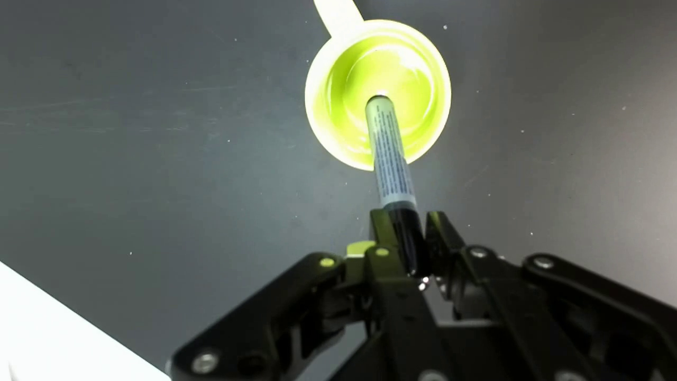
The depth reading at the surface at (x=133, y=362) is 48.3 cm.
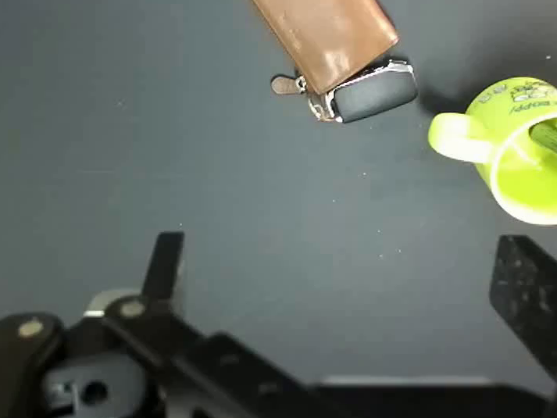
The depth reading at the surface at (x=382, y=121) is 50.2 cm.
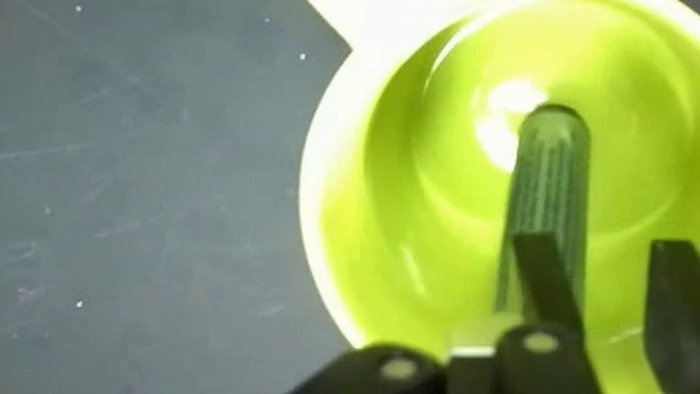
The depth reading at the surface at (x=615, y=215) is 25.5 cm.
